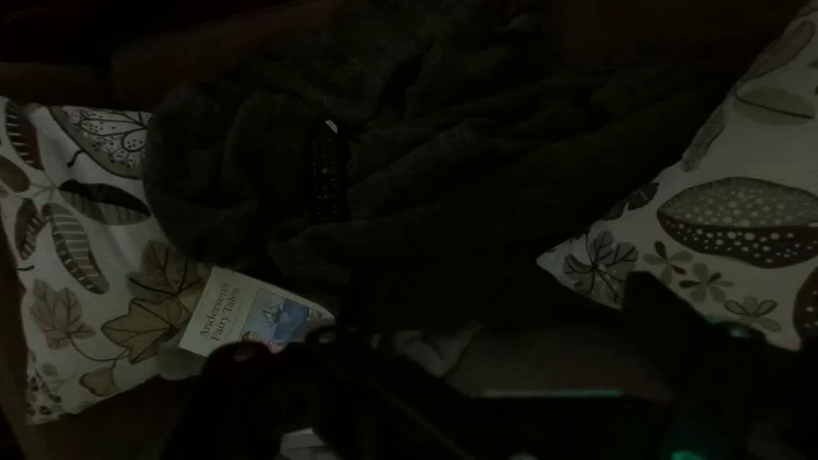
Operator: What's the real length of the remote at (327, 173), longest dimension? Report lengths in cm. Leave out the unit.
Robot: 14.9
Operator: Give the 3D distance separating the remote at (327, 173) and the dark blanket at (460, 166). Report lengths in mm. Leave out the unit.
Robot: 197
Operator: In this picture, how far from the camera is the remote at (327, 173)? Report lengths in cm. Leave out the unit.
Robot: 67.9
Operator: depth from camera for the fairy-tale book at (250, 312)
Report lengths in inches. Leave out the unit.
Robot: 26.0
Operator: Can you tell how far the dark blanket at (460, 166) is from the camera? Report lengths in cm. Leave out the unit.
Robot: 61.3
